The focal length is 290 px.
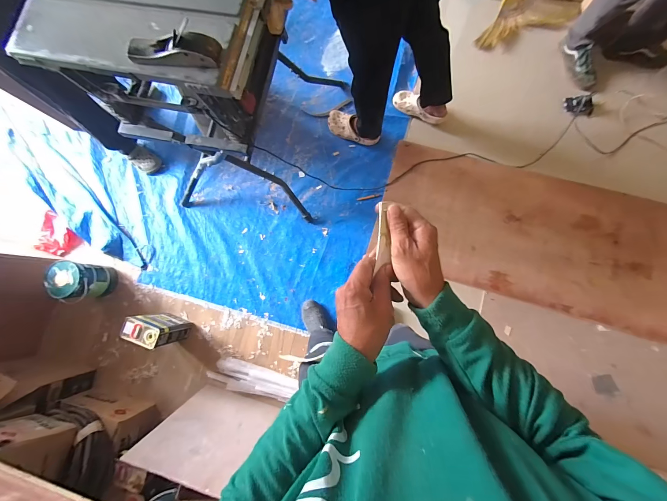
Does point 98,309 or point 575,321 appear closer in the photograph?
point 575,321

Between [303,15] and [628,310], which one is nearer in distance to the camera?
[628,310]

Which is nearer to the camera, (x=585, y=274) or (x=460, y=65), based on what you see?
(x=585, y=274)

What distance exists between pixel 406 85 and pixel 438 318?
154.6cm

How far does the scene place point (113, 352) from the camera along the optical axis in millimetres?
1448

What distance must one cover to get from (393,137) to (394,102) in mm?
190

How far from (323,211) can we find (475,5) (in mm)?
1405

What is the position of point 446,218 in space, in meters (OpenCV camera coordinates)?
(0.549, -0.155, 1.395)

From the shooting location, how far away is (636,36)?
134.8cm

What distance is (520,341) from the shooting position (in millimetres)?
1238

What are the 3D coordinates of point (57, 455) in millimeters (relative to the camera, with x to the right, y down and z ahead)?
(-969, 721, 1019)

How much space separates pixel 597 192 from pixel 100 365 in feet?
8.100

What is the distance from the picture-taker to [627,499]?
21.4 cm

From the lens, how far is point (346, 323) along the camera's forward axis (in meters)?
0.341

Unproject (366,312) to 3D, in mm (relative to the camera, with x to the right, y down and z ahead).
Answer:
(38, 71, 328)

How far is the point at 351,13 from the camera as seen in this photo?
2.634ft

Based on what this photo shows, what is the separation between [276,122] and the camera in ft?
5.024

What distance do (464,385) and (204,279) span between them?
1.354 metres

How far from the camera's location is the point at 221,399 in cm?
125.8

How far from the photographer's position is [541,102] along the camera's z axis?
4.596ft

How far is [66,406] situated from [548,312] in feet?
6.824

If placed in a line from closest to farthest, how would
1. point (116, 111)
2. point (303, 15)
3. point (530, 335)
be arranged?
point (116, 111) < point (530, 335) < point (303, 15)

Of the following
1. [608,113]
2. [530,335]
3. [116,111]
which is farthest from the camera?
[608,113]
